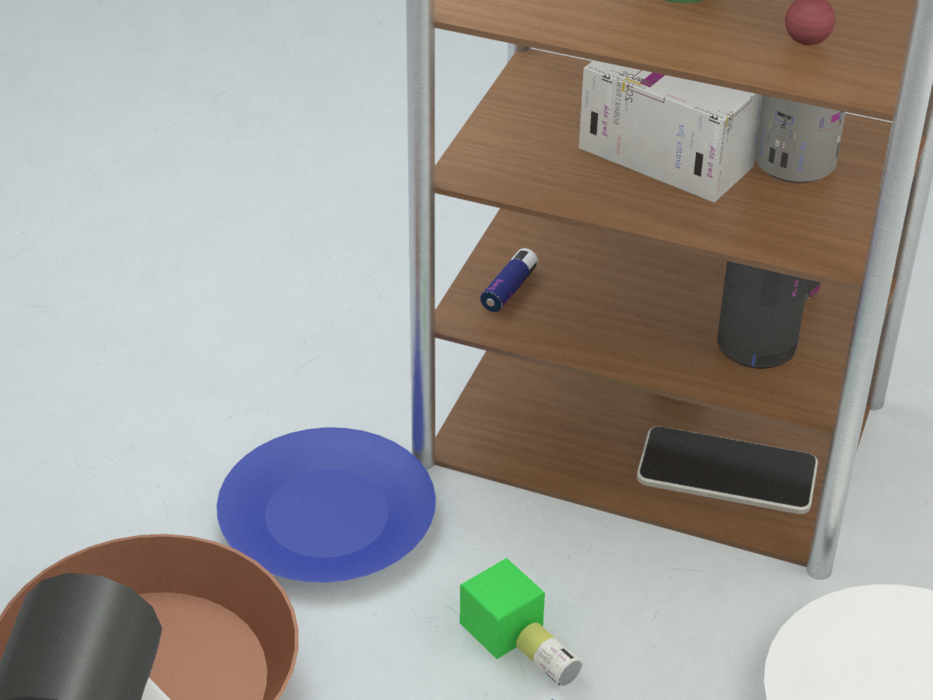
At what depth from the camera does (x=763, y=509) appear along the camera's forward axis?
1.56 metres

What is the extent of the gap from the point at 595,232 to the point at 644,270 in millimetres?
67

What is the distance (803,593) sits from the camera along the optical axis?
4.902 ft

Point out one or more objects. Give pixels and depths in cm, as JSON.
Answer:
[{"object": "plate", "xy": [326, 504], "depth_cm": 156.2}, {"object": "battery", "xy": [508, 280], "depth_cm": 153.2}]

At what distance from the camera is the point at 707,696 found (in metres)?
1.41

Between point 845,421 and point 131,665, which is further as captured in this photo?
point 845,421

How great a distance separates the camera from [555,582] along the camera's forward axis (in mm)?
1501

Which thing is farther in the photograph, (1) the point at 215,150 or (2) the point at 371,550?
(1) the point at 215,150

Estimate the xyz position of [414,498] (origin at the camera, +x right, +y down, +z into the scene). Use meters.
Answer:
(-0.045, 0.129, 1.556)

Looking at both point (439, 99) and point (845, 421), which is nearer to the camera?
point (845, 421)

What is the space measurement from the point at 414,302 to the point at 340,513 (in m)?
0.20

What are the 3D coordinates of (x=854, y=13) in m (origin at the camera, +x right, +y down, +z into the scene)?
(0.288, -0.249, 1.333)

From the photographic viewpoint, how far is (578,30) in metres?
1.31

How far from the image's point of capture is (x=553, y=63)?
1558 mm

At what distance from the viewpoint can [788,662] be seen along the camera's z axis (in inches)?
55.74

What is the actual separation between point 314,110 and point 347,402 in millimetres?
502

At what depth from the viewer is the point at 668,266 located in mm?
1582

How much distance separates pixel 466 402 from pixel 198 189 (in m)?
0.45
